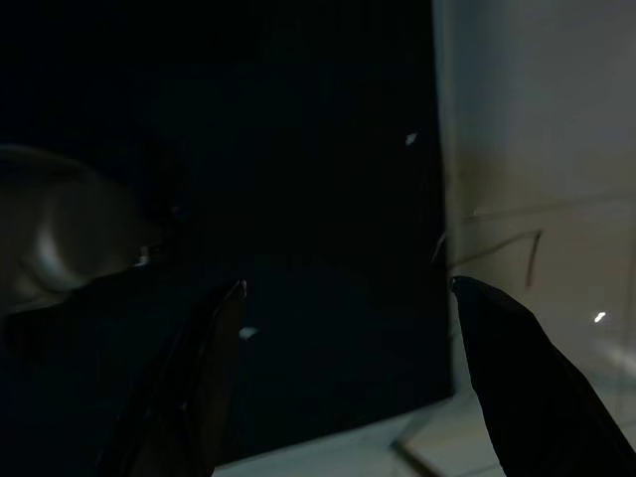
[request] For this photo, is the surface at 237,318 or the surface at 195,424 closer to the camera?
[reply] Pretty sure it's the surface at 195,424.
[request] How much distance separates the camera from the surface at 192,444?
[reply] Roughly 2.8 in from the viewpoint.
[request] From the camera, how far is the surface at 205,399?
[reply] The depth is 2.9 in.
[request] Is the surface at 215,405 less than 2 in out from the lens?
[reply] No
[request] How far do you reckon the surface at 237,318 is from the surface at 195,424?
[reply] Roughly 1.0 in.
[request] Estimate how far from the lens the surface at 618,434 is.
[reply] Close to 2.4 in.
